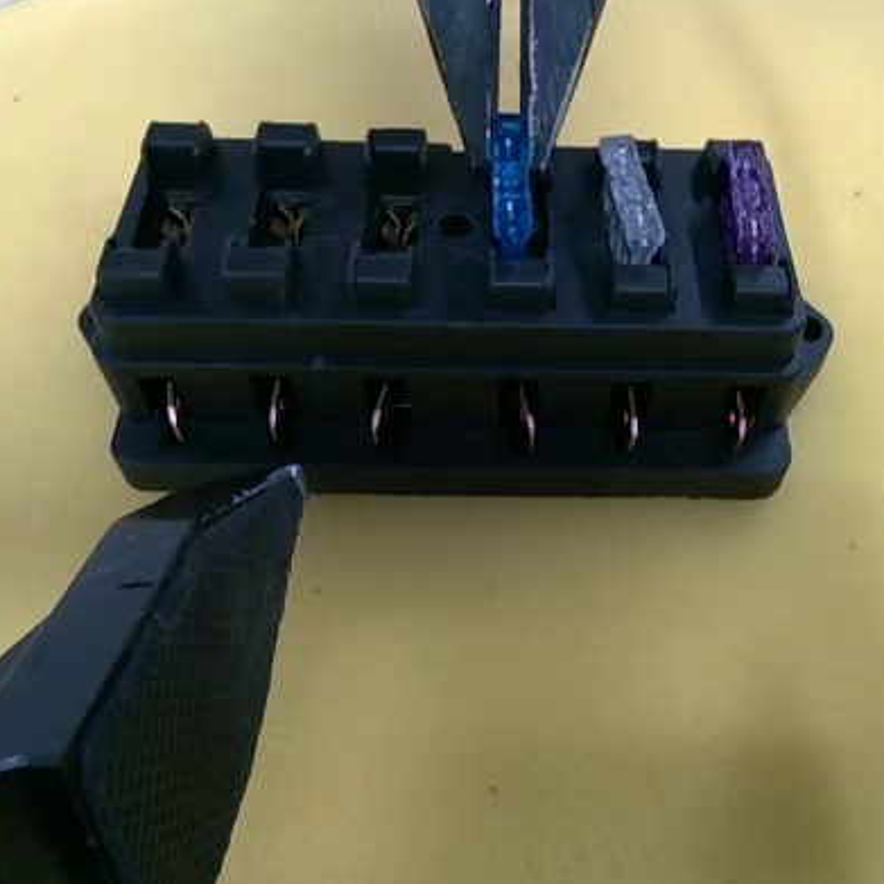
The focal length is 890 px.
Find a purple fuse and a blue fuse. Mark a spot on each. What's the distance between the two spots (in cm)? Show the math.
Purple fuse: pixel (747, 204), depth ≈ 11.2 cm
Blue fuse: pixel (509, 188), depth ≈ 11.0 cm
Gap in the image plane ≈ 3.0 cm
Depth gap = 11.2 - 11.0 = 0.2 cm
Distance = sqrt(gap in the image plane^2 + depth gap^2) = sqrt(3.0^2 + 0.2^2) = 3.0 cm
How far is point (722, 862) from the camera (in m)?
0.099
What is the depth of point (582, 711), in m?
0.108
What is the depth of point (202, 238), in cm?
11.5
